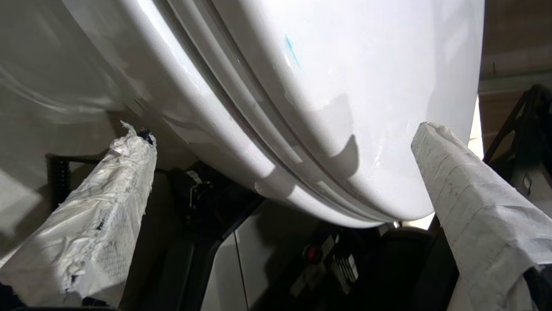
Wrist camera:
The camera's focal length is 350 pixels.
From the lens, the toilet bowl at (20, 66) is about 39.4 centimeters away.
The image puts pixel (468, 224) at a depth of 9.4 centimeters.
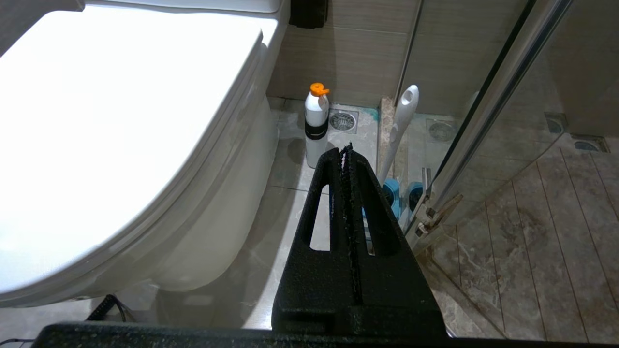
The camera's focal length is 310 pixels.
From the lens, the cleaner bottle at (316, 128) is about 74.8 centimeters away.
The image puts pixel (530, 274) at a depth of 66.6 centimeters.
